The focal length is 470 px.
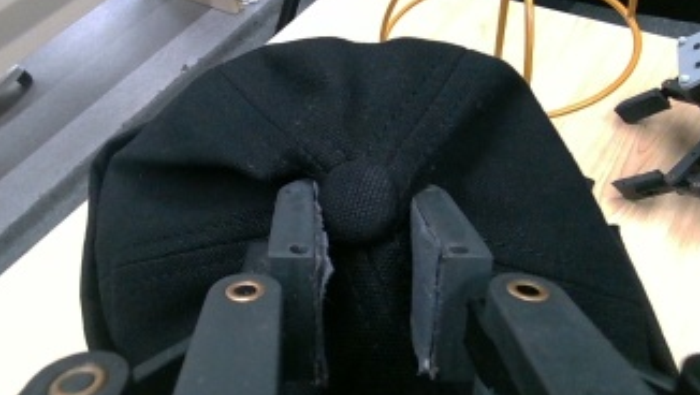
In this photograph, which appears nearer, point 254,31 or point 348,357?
point 348,357

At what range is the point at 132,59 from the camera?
1.655 meters

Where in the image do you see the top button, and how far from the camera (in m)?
[361,198], 0.101 m

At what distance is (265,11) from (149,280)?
1.787 m

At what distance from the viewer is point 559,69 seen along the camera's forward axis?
537mm

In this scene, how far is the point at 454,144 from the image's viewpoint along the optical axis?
4.79 inches

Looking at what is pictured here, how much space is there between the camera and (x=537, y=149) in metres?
0.138

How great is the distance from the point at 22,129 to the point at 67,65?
33.1cm

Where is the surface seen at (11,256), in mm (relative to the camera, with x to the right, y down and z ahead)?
(-937, 165, 1207)

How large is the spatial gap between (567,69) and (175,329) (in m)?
0.543

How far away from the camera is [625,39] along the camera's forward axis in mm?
553

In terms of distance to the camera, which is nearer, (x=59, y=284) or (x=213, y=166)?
(x=213, y=166)

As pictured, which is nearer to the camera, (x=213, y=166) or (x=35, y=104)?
(x=213, y=166)

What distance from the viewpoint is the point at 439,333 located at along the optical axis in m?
0.084

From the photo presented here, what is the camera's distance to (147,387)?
0.207ft

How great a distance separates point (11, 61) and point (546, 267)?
1.504m

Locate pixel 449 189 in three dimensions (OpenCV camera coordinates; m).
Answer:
(0.024, -0.002, 0.118)

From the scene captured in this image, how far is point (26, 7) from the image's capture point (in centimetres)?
115.2
